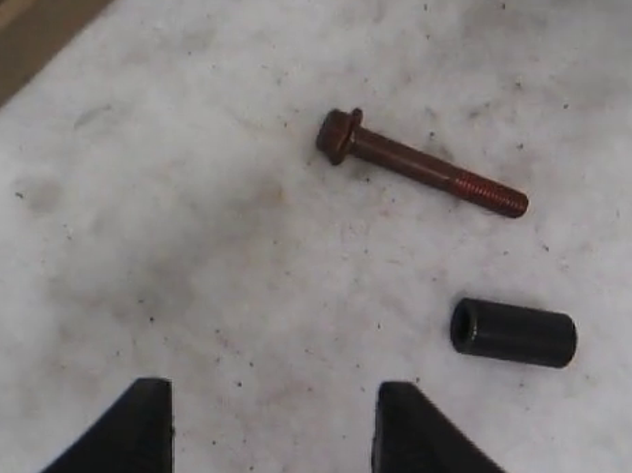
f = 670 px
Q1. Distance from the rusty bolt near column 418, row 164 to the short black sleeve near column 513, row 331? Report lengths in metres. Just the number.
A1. 0.060

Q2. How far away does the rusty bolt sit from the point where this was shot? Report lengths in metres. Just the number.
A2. 0.221

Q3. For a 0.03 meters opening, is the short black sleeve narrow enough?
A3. yes

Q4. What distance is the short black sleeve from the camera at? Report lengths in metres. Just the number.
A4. 0.206

